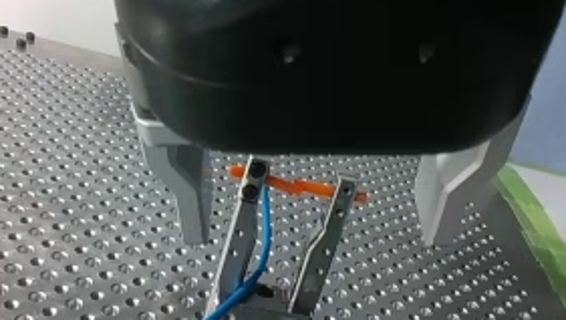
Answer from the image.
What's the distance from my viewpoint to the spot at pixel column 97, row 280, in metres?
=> It's roughly 0.355 m from the lens.
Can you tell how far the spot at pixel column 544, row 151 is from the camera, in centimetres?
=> The depth is 84.6 cm.
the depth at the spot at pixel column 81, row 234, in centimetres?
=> I'd estimate 39.2 cm.
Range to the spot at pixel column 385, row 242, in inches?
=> Around 19.1 in.
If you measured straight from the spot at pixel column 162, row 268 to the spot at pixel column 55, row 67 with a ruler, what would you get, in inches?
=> Estimated: 13.7 in.
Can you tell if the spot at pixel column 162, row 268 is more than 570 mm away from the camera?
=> no
